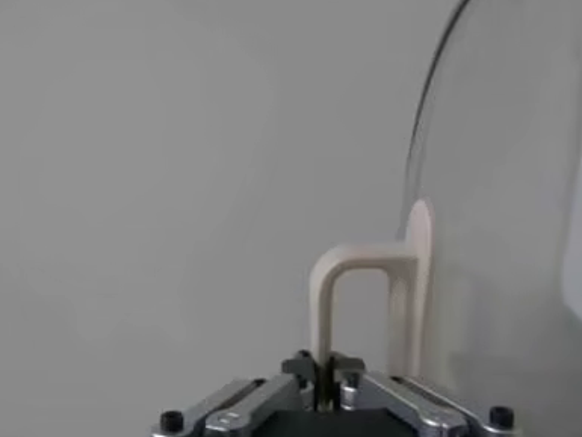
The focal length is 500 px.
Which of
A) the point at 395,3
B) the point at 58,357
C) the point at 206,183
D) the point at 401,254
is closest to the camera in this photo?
the point at 401,254

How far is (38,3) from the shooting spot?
0.509m

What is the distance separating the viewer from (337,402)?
216mm

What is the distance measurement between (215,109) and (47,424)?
18.59 inches

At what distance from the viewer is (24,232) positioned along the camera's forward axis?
0.573m

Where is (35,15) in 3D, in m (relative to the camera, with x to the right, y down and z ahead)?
(-0.257, -0.203, 0.512)

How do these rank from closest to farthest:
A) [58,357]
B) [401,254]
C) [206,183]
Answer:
1. [401,254]
2. [206,183]
3. [58,357]

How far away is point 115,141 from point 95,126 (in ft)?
0.083

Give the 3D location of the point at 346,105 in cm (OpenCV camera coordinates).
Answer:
(5.9, -11.8, 52.9)

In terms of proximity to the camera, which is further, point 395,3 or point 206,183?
point 206,183

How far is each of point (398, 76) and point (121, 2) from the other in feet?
0.941

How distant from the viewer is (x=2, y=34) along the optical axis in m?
0.518

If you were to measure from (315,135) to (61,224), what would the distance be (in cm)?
30.6

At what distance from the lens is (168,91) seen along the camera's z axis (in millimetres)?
529

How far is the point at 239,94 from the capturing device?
52.9 cm

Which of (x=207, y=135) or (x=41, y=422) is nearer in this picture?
(x=207, y=135)

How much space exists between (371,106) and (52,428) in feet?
1.898

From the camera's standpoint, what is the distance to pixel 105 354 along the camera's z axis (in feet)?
2.017

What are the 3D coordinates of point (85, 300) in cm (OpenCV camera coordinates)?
(-24.8, 9.9, 59.6)

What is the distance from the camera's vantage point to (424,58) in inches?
20.30

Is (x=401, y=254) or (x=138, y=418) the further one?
(x=138, y=418)

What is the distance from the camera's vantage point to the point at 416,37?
51.0 cm

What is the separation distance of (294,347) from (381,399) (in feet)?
1.431
